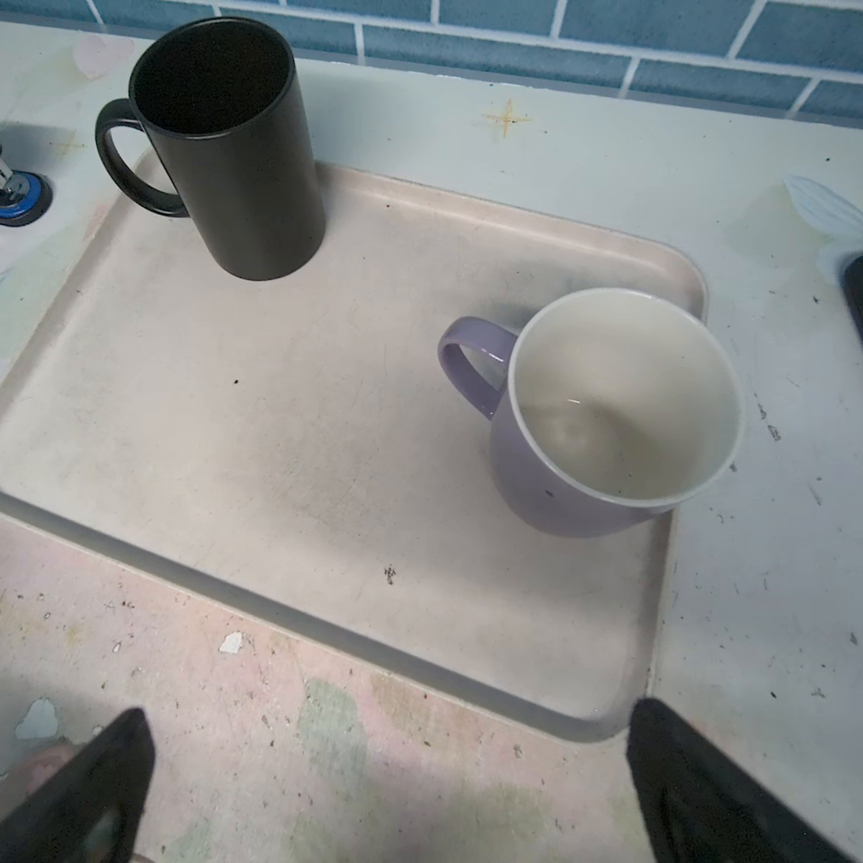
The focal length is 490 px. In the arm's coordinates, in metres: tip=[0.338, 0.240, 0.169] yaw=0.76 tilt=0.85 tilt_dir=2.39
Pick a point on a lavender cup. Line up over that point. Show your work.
Lavender cup: at (615, 429)
Spot straight below the gripper: (403, 686)
Gap right in the picture ≈ 0.121 m
Gap up in the picture ≈ 0.123 m
Picture right, in the arm's axes = (cos(yaw), sin(yaw)) = (cos(0.76), sin(0.76)) = (0.725, 0.689)
Picture up, in the arm's axes = (-sin(yaw), cos(yaw)) = (-0.689, 0.725)
Move = gap right × picture right + gap up × picture up = 0.121 × (0.725, 0.689) + 0.123 × (-0.689, 0.725) = (0.003, 0.173) m
Target = tip + move = (0.338, 0.240) + (0.003, 0.173) = (0.341, 0.413) m
Length of the move = √(0.003² + 0.173²) = 0.173 m
Already lined up (within 0.02 m)? 0.173 ≥ 0.02, so no
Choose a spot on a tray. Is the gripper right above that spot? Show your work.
Tray: at (236, 433)
Spot straight below the gripper: (403, 686)
Gap right in the picture ≈ -0.094 m
Gap up in the picture ≈ 0.126 m
Picture right, in the arm's axes = (cos(yaw), sin(yaw)) = (cos(0.76), sin(0.76)) = (0.725, 0.689)
Picture up, in the arm's axes = (-sin(yaw), cos(yaw)) = (-0.689, 0.725)
Move = gap right × picture right + gap up × picture up = -0.094 × (0.725, 0.689) + 0.126 × (-0.689, 0.725) = (-0.155, 0.027) m
Target = tip + move = (0.338, 0.240) + (-0.155, 0.027) = (0.183, 0.267) m
Length of the move = √((-0.155)² + 0.027²) = 0.157 m
Lined up (within 0.02 m)? 0.157 ≥ 0.02, so no
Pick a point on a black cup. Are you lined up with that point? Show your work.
Black cup: at (212, 100)
Spot straight below the gripper: (403, 686)
Gap right in the picture ≈ -0.100 m
Gap up in the picture ≈ 0.290 m
Picture right, in the arm's axes = (cos(yaw), sin(yaw)) = (cos(0.76), sin(0.76)) = (0.725, 0.689)
Picture up, in the arm's axes = (-sin(yaw), cos(yaw)) = (-0.689, 0.725)
Move = gap right × picture right + gap up × picture up = -0.100 × (0.725, 0.689) + 0.290 × (-0.689, 0.725) = (-0.272, 0.141) m
Target = tip + move = (0.338, 0.240) + (-0.272, 0.141) = (0.066, 0.381) m
Length of the move = √((-0.272)² + 0.141²) = 0.306 m
Lined up (within 0.02 m)? 0.306 ≥ 0.02, so no
